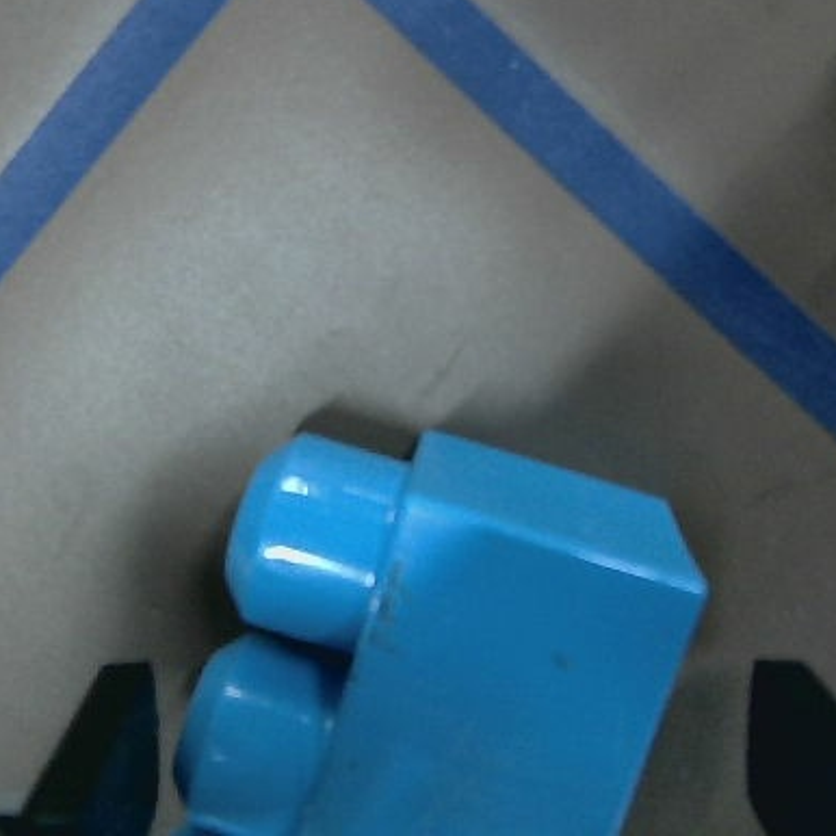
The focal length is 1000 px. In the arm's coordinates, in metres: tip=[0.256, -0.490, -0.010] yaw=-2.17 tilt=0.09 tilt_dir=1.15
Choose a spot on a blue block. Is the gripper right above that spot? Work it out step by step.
Blue block: pixel (475, 609)
Spot straight below the gripper: (460, 680)
Gap right in the image ≈ 0.003 m
Gap up in the image ≈ 0.027 m
Image right, in the arm's axes = (cos(yaw), sin(yaw)) = (cos(-2.17), sin(-2.17)) = (-0.564, -0.826)
Image up, in the arm's axes = (-sin(yaw), cos(yaw)) = (0.826, -0.564)
Move = gap right × image right + gap up × image up = 0.003 × (-0.564, -0.826) + 0.027 × (0.826, -0.564) = (0.021, -0.018) m
Goal = tip + move = (0.256, -0.490) + (0.021, -0.018) = (0.277, -0.508) m
Distance to move = √(0.021² + (-0.018)²) = 0.028 m
Lined up (within 0.02 m)? 0.028 ≥ 0.02, so no
